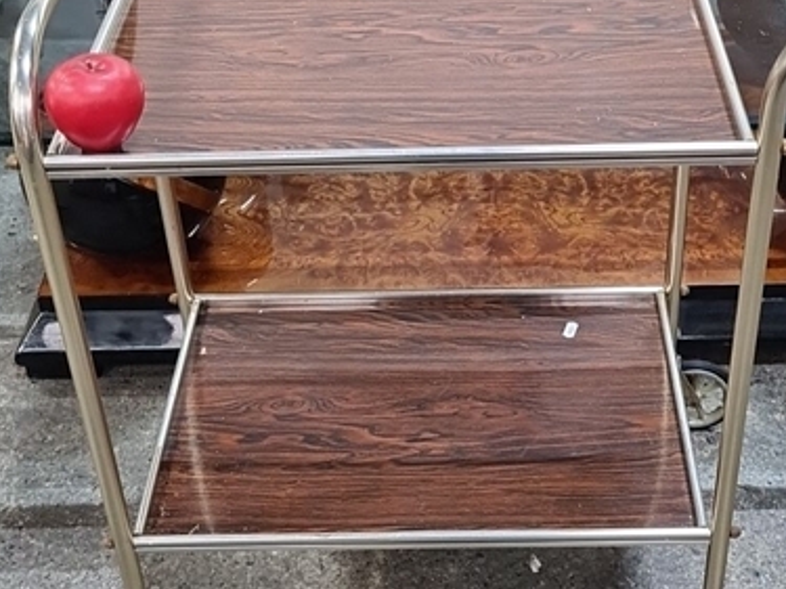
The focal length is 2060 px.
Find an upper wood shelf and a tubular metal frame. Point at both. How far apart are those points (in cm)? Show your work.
Upper wood shelf: pixel (426, 57), depth ≈ 179.9 cm
Tubular metal frame: pixel (457, 156), depth ≈ 165.1 cm
Difference in the image plane ≈ 9.7 cm
Depth difference = 179.9 − 165.1 = 14.8 cm
Total distance = √(difference in the image plane² + depth difference²) = √(9.7² + 14.8²) = 17.7 cm
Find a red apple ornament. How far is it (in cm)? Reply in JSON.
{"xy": [95, 99], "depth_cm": 161.8}
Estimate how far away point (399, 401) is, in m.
2.041
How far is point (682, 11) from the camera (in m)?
1.858
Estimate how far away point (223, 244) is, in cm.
238.6
